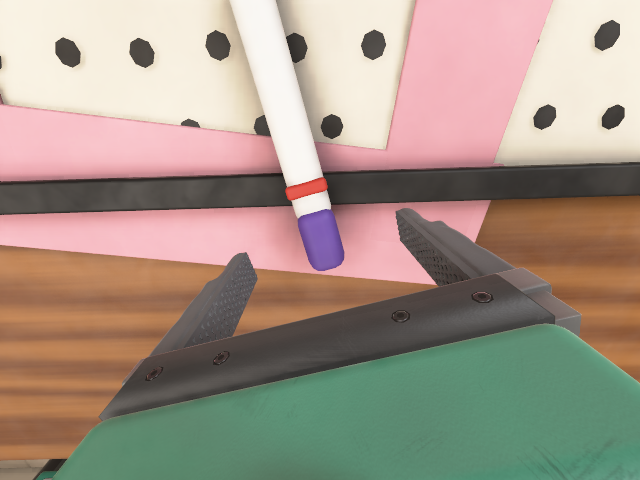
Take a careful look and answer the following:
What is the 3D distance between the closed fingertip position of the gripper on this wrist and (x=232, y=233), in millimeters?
92

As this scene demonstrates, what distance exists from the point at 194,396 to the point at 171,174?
19.5cm

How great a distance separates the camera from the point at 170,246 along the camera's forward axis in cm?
23.2

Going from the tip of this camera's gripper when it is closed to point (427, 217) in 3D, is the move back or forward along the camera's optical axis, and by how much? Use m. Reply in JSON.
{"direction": "forward", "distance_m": 0.038}

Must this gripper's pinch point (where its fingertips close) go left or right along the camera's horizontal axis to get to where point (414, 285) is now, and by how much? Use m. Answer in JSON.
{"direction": "right", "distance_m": 0.093}

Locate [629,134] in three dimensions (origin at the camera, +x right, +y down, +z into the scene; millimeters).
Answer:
(246, -84, 201)

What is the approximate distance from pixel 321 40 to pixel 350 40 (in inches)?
0.80

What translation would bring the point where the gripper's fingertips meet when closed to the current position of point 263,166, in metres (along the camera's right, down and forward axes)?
(-0.048, -0.064, 0.019)

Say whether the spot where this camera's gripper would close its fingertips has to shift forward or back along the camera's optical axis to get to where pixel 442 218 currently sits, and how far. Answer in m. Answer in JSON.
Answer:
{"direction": "forward", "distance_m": 0.038}

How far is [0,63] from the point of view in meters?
0.179

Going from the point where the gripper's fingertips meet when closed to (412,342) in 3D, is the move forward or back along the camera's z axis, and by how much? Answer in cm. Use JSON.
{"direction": "back", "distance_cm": 12.8}

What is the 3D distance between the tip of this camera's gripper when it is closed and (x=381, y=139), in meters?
0.097

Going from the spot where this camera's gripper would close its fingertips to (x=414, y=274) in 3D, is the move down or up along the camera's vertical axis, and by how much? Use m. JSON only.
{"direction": "down", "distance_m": 0.029}

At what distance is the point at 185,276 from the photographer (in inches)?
9.83

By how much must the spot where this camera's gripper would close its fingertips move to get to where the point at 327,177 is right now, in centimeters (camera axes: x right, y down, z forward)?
(0.4, -5.3, 1.1)

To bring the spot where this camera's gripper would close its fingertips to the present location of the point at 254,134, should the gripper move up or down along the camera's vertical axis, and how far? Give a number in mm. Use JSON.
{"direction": "up", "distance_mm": 87}

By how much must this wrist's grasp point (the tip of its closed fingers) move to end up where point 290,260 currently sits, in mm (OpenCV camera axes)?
(-30, 15, 54)

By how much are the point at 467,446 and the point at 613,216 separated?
1.046 feet

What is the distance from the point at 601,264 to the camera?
249 millimetres

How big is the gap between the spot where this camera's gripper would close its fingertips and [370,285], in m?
0.094
